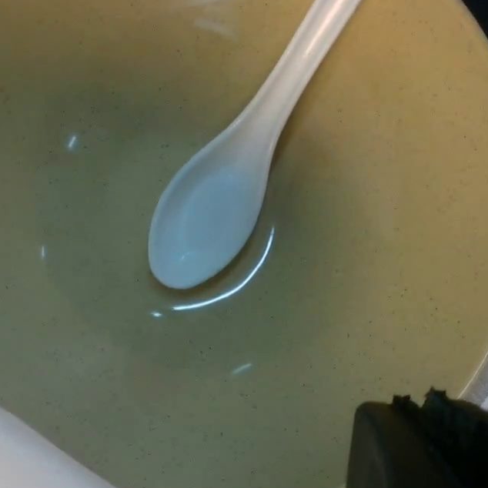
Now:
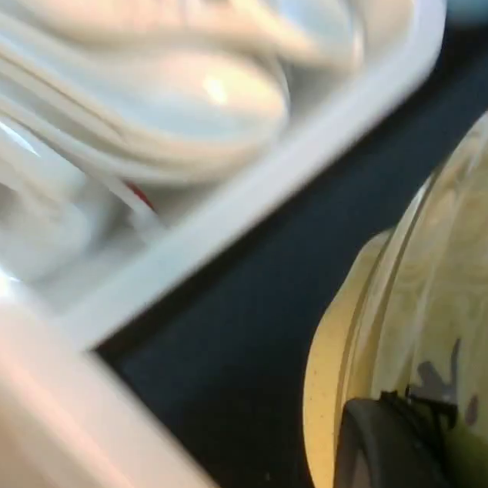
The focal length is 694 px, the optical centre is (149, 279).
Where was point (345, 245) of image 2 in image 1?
out of view
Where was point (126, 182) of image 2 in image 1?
out of view
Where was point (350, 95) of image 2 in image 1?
out of view
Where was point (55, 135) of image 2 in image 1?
out of view
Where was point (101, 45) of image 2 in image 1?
out of view
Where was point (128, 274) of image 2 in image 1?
out of view
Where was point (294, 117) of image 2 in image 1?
out of view
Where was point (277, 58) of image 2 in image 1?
out of view
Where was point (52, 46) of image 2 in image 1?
out of view
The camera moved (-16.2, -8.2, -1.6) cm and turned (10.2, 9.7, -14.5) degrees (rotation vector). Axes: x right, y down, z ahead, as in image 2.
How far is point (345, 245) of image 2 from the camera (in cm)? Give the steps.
Match in image 1: out of view, so can't triangulate
Estimated depth: about 34.2 cm
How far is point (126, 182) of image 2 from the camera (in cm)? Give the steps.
Match in image 1: out of view, so can't triangulate
Estimated depth: about 25.6 cm
